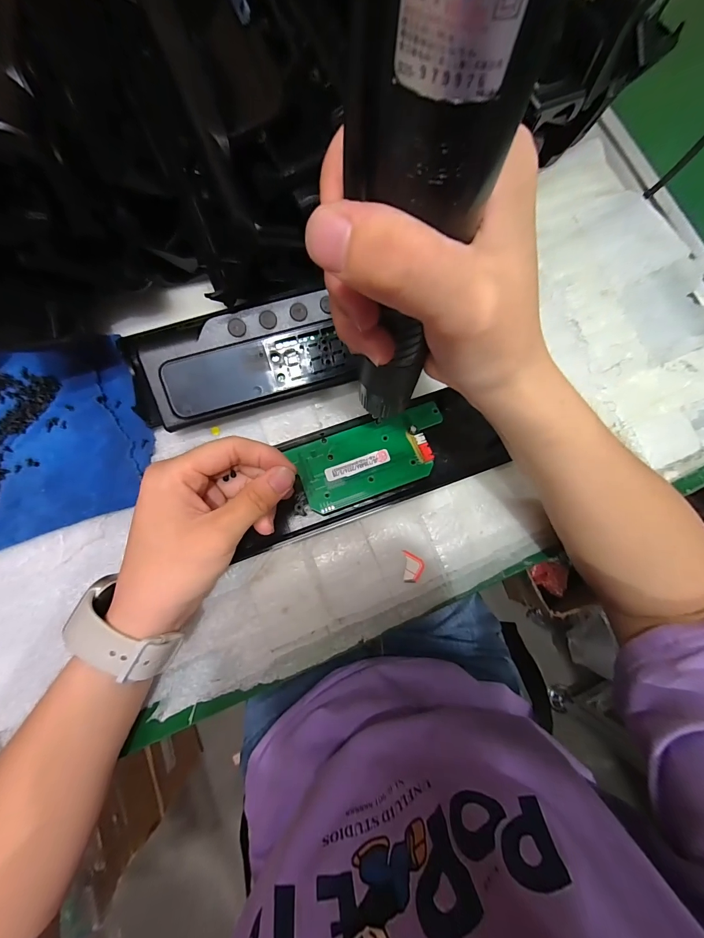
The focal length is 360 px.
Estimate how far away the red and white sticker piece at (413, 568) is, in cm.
26.2
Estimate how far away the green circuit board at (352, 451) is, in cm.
26.4
